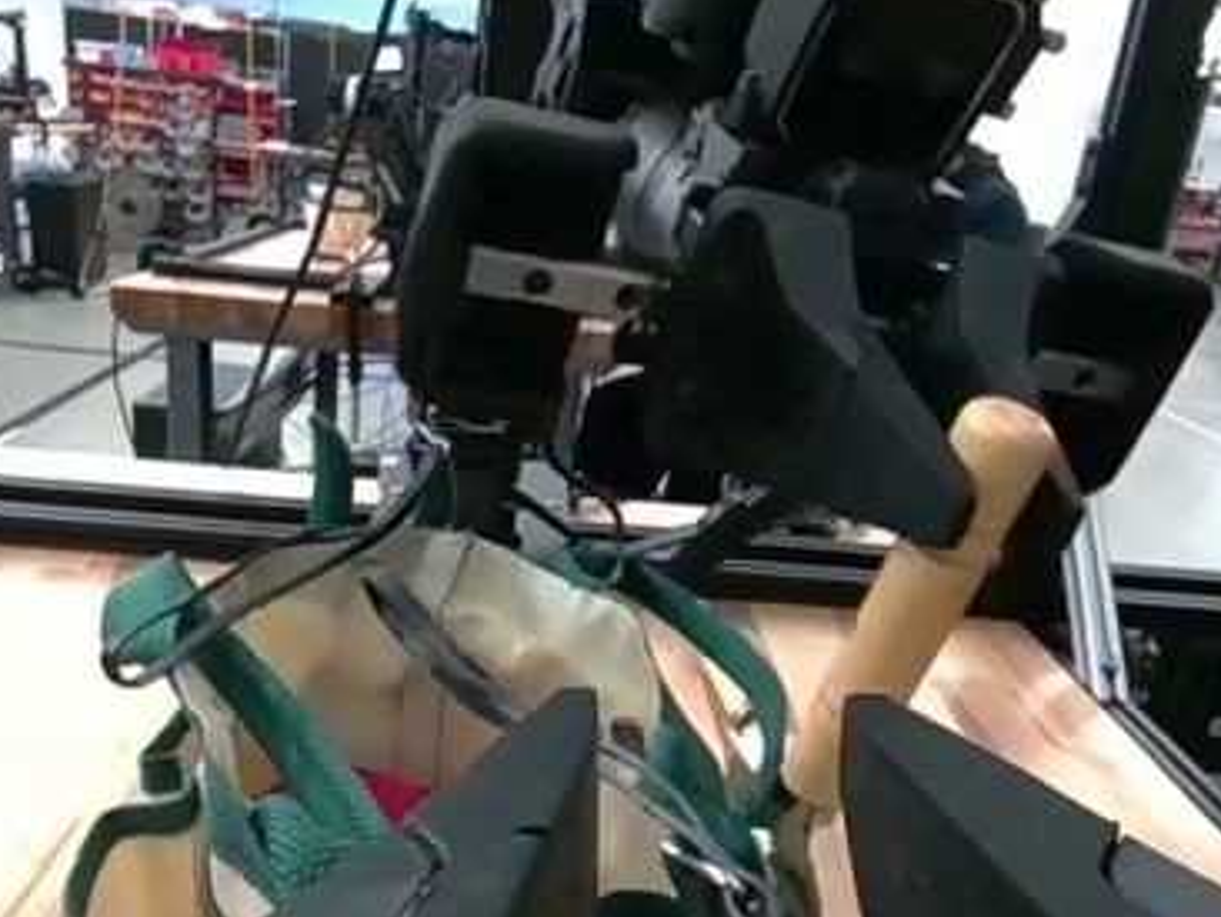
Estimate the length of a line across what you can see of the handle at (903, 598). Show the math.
Real size: about 1.6 cm
Edge pixels: (876, 583), (955, 626)
Size in the image = sqrt((955 - 876)^2 + (626 - 583)^2) = 90 px
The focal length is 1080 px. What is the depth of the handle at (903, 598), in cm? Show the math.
Distance = focal length * real size / size in the image = 1080 * 1.6 / 90 = 19.2 cm
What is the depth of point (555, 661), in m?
0.277
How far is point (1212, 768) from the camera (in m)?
0.741
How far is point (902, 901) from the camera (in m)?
0.088
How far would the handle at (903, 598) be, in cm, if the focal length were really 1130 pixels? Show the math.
Distance = focal length * real size / size in the image = 1130 * 1.6 / 90 = 20.1 cm
